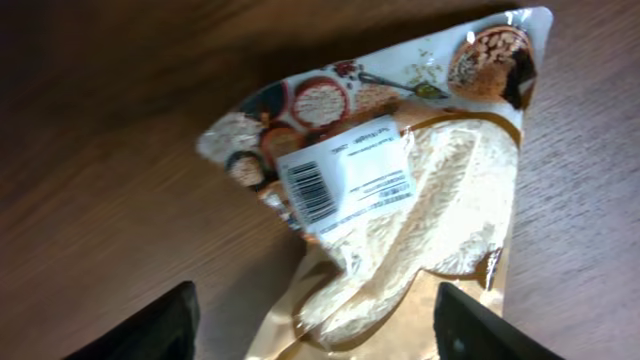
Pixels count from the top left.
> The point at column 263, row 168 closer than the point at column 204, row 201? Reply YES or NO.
YES
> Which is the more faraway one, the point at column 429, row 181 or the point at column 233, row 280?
point at column 233, row 280
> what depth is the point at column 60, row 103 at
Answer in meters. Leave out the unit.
0.15
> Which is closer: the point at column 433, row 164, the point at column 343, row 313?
point at column 433, row 164
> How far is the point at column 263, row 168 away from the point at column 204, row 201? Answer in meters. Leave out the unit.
0.05
